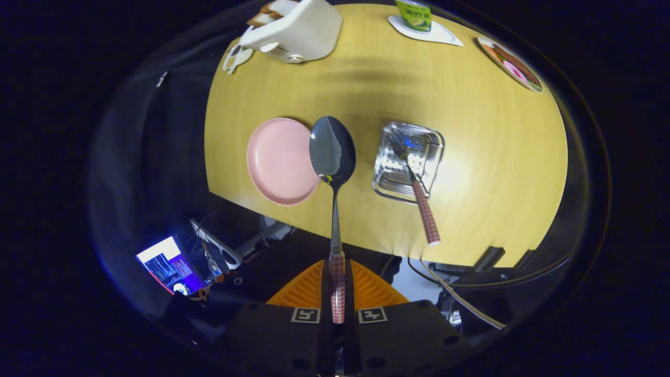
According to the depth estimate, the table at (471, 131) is 20.2 cm from the camera.
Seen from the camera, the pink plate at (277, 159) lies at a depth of 36.2 cm.
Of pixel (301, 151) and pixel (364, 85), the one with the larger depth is pixel (301, 151).
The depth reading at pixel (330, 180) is 15.2 cm.
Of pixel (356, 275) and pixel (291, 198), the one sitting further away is pixel (291, 198).
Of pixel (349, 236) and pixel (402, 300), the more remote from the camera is pixel (349, 236).
